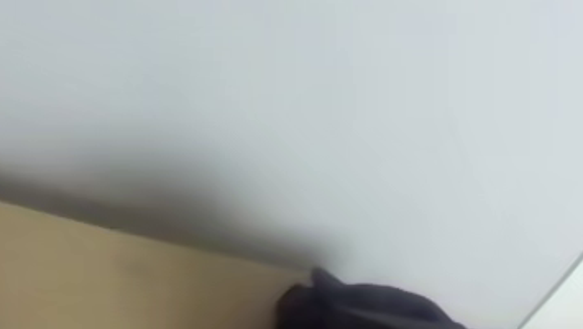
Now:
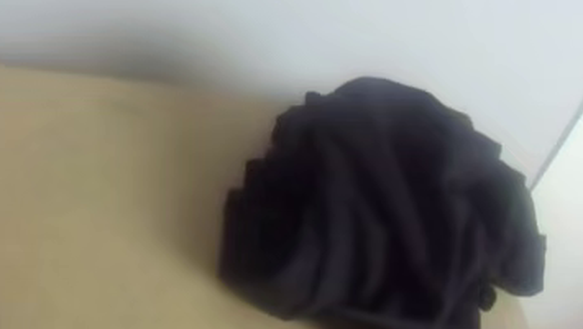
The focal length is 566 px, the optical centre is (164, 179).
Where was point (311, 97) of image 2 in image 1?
[317, 277]
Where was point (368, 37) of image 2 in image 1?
[379, 194]
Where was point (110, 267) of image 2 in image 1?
out of view
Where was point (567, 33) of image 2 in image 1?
[572, 195]
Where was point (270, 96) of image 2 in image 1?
[276, 239]
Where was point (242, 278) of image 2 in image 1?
out of view
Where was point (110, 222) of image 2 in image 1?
out of view
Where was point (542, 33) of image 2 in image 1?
[548, 196]
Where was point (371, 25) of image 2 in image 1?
[384, 184]
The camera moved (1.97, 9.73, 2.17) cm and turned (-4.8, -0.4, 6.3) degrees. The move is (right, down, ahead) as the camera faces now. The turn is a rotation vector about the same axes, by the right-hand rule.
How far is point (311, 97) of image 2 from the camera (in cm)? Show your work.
In image 1: (317, 277)
Lens distortion: too large to triangulate
Depth ≈ 45.6 cm
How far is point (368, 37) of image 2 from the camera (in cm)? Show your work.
In image 1: (379, 194)
Lens distortion: too large to triangulate
Depth ≈ 58.8 cm
